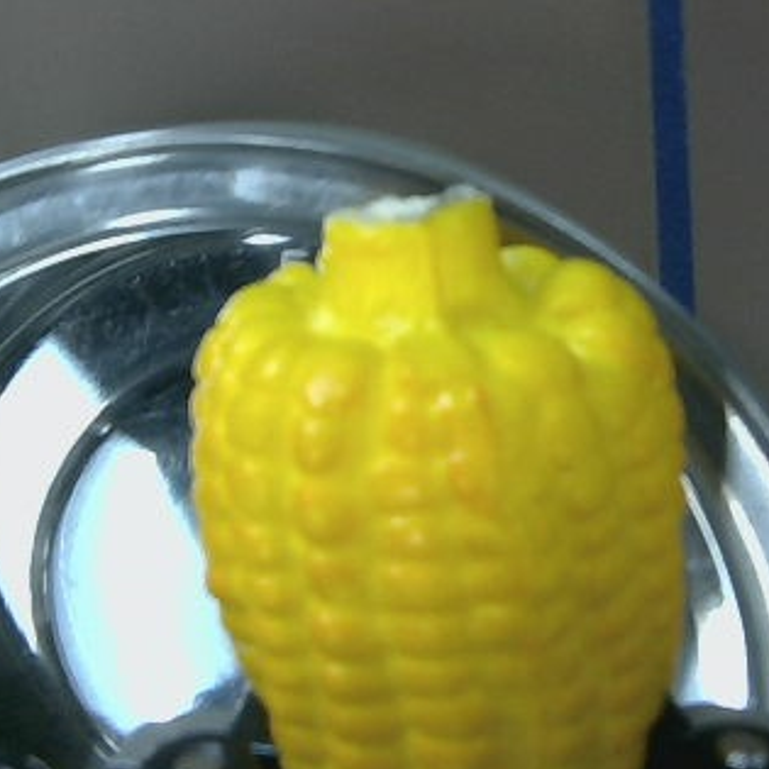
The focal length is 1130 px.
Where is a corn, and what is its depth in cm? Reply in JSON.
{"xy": [435, 516], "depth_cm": 10.0}
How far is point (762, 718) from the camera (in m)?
0.117
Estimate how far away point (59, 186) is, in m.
0.217
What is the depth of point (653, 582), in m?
0.109
